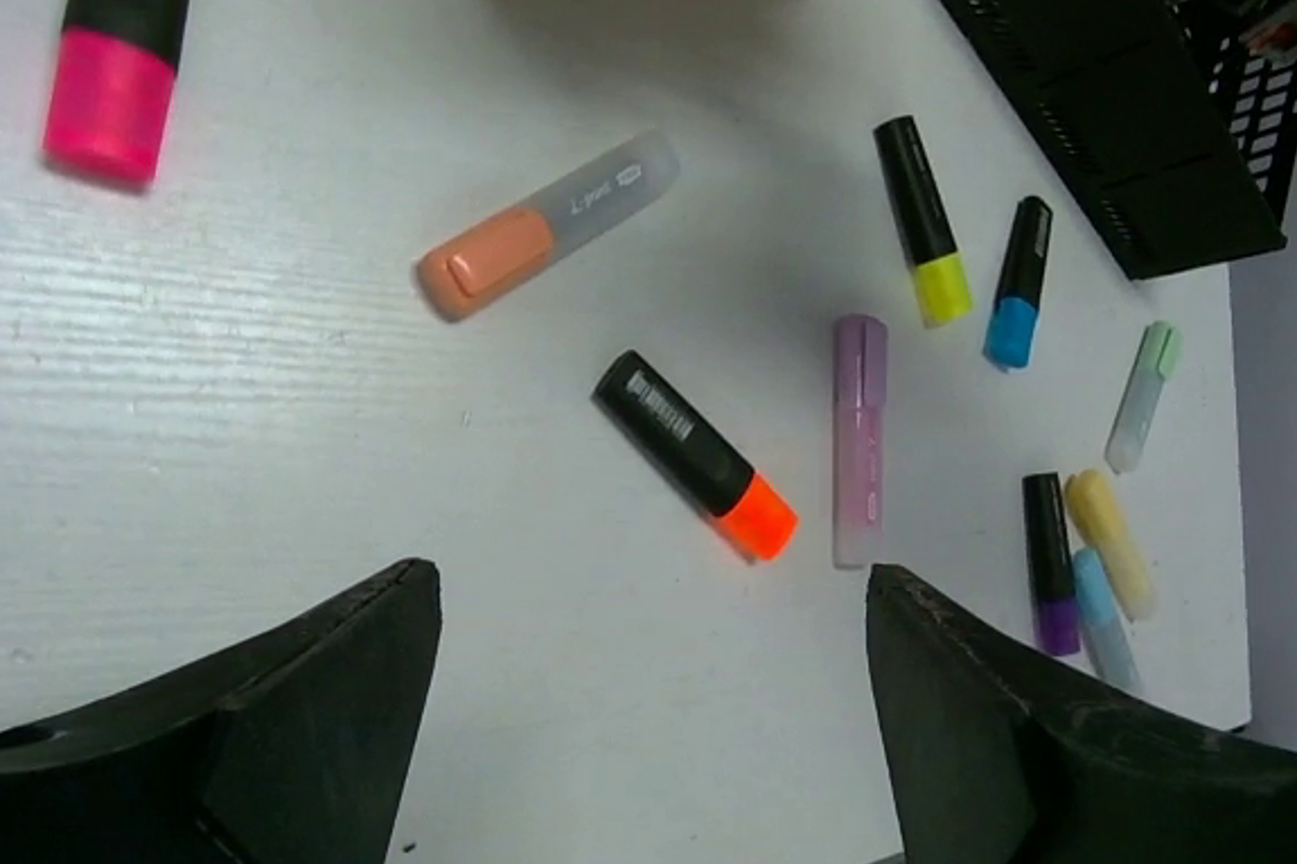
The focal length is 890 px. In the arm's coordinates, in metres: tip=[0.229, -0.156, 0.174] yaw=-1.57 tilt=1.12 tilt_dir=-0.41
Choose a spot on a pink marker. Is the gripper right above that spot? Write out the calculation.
Pink marker: pixel (111, 46)
Where the gripper would land: (328, 572)
Error right in the image ~ -0.069 m
Error up in the image ~ 0.141 m
Image right, in the arm's axes = (cos(yaw), sin(yaw)) = (cos(-1.57), sin(-1.57)) = (0.001, -1.000)
Image up, in the arm's axes = (-sin(yaw), cos(yaw)) = (1.000, 0.001)
Move = error right * image right + error up * image up = -0.069 * (0.001, -1.000) + 0.141 * (1.000, 0.001) = (0.141, 0.069) m
Goal = tip + move = (0.229, -0.156) + (0.141, 0.069) = (0.370, -0.087) m
Distance to move = sqrt(0.141**2 + 0.069**2) = 0.157 m
Lined up (within 0.02 m)? 0.157 >= 0.02, so no
